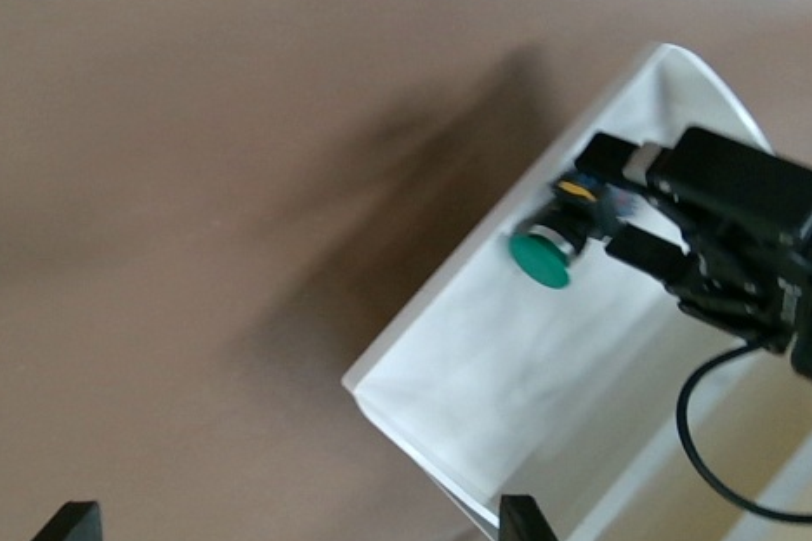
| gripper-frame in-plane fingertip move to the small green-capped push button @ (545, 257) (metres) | right by 0.114 and up by 0.046 |
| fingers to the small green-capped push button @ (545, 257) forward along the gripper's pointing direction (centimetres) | 19.5 |
